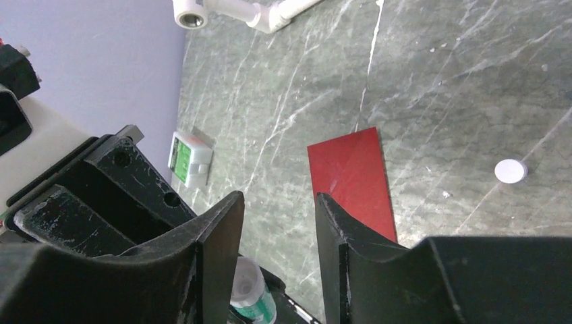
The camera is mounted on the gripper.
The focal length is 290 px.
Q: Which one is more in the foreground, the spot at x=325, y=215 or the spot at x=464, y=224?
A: the spot at x=325, y=215
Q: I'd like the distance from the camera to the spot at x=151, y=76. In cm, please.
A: 67.4 centimetres
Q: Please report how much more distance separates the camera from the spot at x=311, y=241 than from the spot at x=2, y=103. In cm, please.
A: 29.9 centimetres
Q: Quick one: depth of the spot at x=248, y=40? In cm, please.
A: 50.8 centimetres
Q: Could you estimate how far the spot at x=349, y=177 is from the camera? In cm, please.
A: 36.1 centimetres
